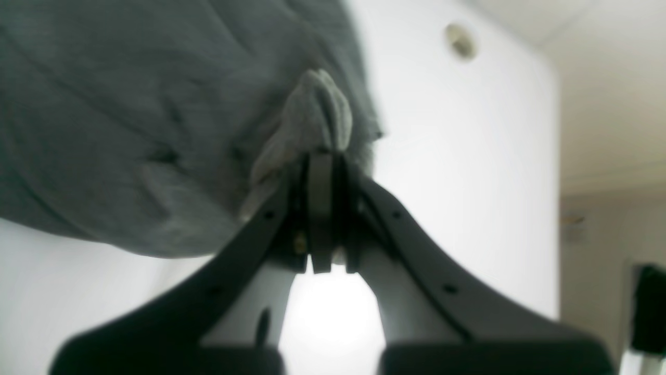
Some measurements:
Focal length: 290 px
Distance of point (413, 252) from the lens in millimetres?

Close to 69 millimetres.

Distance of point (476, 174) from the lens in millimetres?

Close to 410 millimetres.

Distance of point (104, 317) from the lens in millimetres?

Close to 225 millimetres.

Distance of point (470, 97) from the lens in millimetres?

Close to 428 millimetres.

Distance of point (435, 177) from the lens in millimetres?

Close to 377 millimetres.

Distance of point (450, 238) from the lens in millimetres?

Close to 371 millimetres.

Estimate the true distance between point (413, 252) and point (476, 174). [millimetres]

Just about 390 millimetres.

